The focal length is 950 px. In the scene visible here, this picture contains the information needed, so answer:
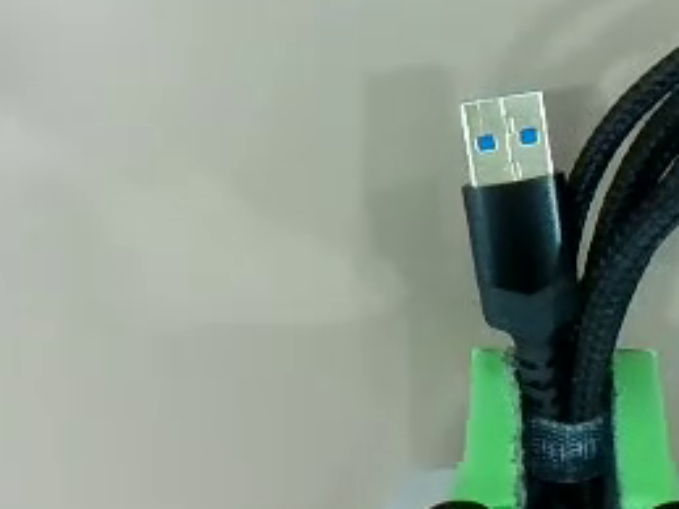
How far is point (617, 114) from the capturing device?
126 millimetres

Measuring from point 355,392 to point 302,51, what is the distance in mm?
64

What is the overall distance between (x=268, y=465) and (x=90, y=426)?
39mm

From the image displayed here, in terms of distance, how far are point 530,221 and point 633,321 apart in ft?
0.15

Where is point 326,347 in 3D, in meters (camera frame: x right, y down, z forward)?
(-0.003, 0.017, 0.174)

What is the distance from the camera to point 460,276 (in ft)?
0.54

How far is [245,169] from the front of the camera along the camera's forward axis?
0.17 m

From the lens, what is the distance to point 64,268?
18.0 cm

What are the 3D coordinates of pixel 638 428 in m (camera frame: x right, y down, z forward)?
(0.039, 0.024, 0.121)

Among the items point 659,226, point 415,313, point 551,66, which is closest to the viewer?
point 659,226

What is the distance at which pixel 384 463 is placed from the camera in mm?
181

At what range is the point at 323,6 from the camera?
15.2 centimetres

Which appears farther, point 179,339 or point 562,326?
point 179,339

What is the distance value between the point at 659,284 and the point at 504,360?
0.04 metres

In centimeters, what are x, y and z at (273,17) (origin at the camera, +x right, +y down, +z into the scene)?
(-1.2, -3.9, 15.4)

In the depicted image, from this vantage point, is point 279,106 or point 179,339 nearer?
point 279,106

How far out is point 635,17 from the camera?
0.14m

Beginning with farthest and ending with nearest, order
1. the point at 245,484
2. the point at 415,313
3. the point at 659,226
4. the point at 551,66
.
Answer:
1. the point at 245,484
2. the point at 415,313
3. the point at 551,66
4. the point at 659,226

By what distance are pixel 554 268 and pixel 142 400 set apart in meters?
0.10

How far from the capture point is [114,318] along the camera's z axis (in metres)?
0.18

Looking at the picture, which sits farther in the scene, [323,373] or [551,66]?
[323,373]

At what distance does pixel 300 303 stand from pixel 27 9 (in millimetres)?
73

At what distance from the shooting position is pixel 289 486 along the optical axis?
0.616 feet
